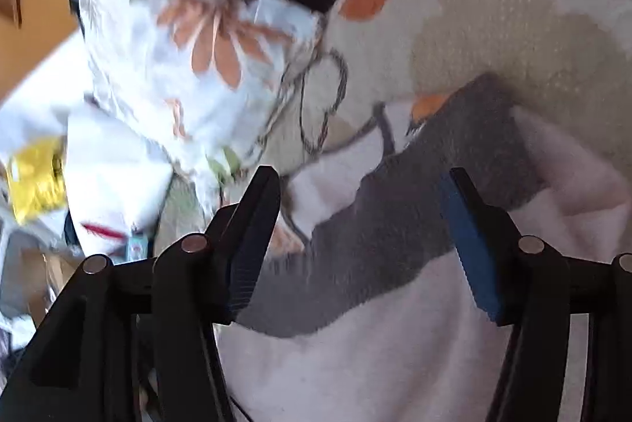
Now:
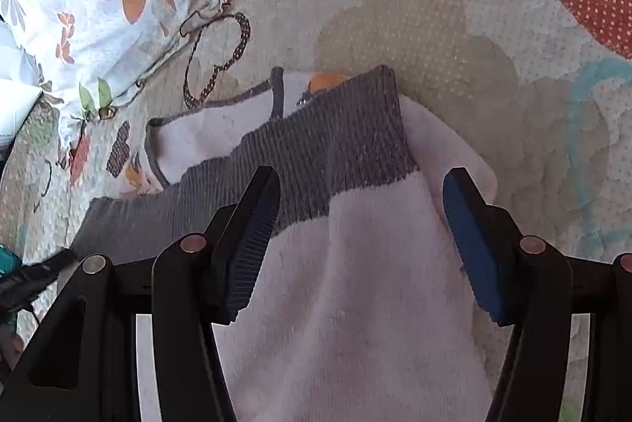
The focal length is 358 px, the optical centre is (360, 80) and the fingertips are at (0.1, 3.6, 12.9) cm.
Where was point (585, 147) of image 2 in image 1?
out of view
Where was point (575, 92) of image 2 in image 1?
out of view
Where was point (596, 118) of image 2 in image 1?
out of view
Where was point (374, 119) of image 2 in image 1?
[491, 136]
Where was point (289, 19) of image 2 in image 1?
[379, 45]
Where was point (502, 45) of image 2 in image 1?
[597, 16]
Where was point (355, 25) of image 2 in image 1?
[442, 35]
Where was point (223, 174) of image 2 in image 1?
[350, 222]
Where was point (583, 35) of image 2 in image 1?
out of view
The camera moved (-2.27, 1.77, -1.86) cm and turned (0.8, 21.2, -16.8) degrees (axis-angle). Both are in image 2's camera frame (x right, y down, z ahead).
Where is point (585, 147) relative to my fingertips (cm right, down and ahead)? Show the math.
Match in image 1: out of view, so can't triangulate
Depth: about 14.5 cm
Right of the camera: about 10.8 cm
Down from the camera: about 3.2 cm
From the fingertips = (right, down, depth) - fingertips = (10.8, 3.2, 14.5) - (0.1, 3.6, 12.9) = (10.7, -0.4, 1.6) cm
Between the fingers? no
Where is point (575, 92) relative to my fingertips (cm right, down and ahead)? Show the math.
Match in image 1: out of view, so can't triangulate
Depth: about 16.0 cm
Right of the camera: about 11.1 cm
Down from the camera: about 0.6 cm
From the fingertips = (right, down, depth) - fingertips = (11.1, 0.6, 16.0) - (0.1, 3.6, 12.9) = (11.0, -3.0, 3.1) cm
Between the fingers? no
